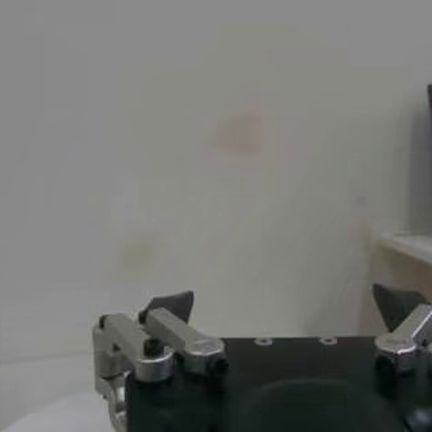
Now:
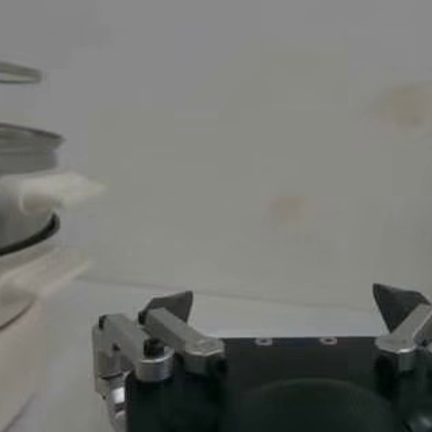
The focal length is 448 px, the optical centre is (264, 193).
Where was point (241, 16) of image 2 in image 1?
[57, 73]
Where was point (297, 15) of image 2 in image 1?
[115, 65]
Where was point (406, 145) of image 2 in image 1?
[247, 173]
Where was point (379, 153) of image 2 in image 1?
[222, 185]
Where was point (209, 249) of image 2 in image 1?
[64, 310]
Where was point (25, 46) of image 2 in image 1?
out of view
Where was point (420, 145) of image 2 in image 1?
[260, 171]
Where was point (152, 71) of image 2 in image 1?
out of view
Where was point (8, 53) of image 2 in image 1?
out of view
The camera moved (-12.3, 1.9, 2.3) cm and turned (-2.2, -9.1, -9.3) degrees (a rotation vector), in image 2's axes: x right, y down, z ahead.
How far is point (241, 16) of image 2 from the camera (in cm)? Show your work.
Match in image 1: (57, 73)
Lens distortion: small
With the camera's turn undone = (57, 73) rotated by (2.2, 9.1, 9.3) degrees = (158, 36)
Shift in x = 158 - 241 = -83 px
Pixels from centre = 158 - 264 = -106 px
Depth = (focal length * move right - pixels from centre * move ahead) / shift = (448 * (-12.3) - (-106) * 2.3) / (-83) = (-5510.4 - (-243.8)) / (-83) = -5266.6 / (-83) = 63.5 cm
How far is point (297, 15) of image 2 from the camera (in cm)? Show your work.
Match in image 1: (115, 65)
Lens distortion: small
With the camera's turn undone = (115, 65) rotated by (2.2, 9.1, 9.3) degrees = (212, 35)
Shift in x = 212 - 297 = -85 px
Pixels from centre = 212 - 264 = -52 px
Depth = (focal length * move right - pixels from centre * move ahead) / shift = (448 * (-12.3) - (-52) * 2.3) / (-85) = (-5510.4 - (-119.6)) / (-85) = -5390.8 / (-85) = 63.4 cm
